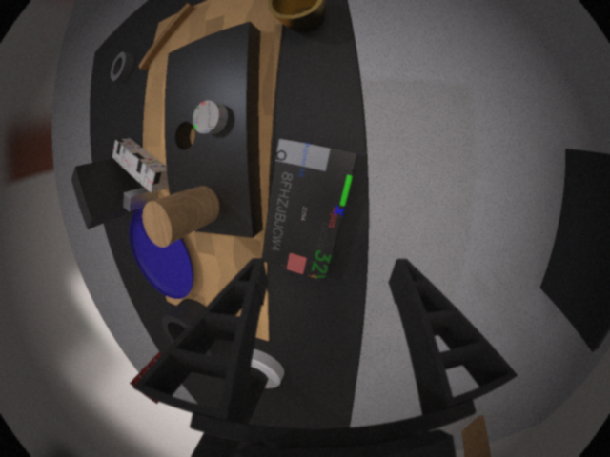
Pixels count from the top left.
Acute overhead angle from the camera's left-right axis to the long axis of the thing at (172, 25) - 38°
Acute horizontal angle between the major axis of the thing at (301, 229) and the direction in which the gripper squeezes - 79°
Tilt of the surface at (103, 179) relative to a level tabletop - 90°
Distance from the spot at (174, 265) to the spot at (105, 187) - 15.8 centimeters
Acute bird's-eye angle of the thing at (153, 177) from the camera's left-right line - 30°
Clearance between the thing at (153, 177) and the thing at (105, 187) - 0.6 centimeters
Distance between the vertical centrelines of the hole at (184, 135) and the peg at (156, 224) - 7.7 centimeters
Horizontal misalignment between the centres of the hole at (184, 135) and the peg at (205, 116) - 4.3 centimeters
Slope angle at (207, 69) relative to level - 0°
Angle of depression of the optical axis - 66°
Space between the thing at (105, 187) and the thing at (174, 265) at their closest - 0.8 centimeters
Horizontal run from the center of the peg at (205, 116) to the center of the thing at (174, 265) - 22.5 centimeters
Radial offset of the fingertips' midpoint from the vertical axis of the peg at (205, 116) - 15.3 centimeters
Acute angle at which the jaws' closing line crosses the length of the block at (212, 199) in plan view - 90°
